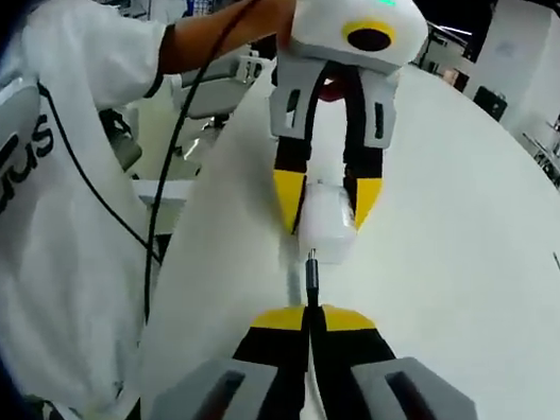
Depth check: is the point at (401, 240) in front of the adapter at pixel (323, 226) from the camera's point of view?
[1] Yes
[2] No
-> [2]
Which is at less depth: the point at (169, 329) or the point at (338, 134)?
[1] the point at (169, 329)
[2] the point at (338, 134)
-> [1]
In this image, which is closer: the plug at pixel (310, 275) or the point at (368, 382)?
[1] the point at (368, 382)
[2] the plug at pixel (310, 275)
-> [1]
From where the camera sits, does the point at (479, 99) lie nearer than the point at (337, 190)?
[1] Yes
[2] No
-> [2]
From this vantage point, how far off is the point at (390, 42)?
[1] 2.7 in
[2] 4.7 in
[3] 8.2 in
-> [1]
